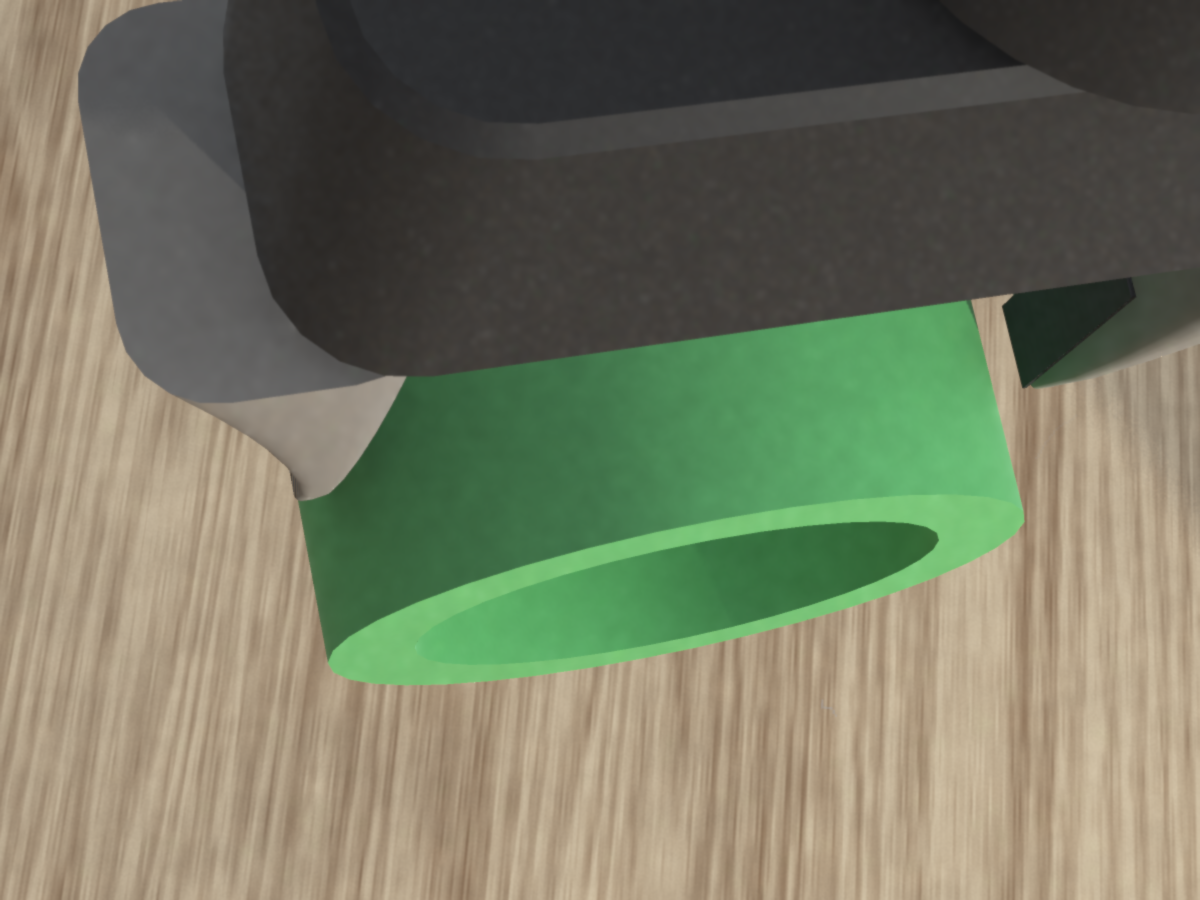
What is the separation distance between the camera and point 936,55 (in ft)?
0.67

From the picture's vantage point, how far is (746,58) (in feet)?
0.66

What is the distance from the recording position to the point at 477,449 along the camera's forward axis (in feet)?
1.13

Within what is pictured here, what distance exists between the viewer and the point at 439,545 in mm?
347

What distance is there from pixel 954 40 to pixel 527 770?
1.720 ft

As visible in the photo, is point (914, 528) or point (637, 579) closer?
point (914, 528)

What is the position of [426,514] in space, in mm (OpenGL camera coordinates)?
(-22, -8, -348)

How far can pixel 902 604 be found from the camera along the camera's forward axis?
745mm

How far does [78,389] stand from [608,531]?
0.43 meters

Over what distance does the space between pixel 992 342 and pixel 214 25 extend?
0.54 metres

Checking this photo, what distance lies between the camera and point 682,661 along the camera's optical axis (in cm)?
73.2

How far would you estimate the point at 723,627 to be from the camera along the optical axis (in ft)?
1.38

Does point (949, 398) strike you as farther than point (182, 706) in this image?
No

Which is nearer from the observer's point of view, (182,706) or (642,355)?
(642,355)

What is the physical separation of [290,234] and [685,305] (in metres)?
0.04

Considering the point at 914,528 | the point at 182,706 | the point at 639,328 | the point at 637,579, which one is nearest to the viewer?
the point at 639,328

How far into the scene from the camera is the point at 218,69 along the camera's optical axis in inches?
10.31

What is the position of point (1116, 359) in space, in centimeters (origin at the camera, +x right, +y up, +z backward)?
(6.8, 1.2, -35.4)

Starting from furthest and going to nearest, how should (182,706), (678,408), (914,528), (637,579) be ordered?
(182,706) > (637,579) > (914,528) > (678,408)

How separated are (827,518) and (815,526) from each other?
0.07 metres

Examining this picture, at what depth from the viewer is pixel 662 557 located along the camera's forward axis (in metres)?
0.42

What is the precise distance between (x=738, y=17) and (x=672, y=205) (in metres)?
0.02

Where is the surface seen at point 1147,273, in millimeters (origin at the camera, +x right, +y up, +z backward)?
(54, 17, -267)
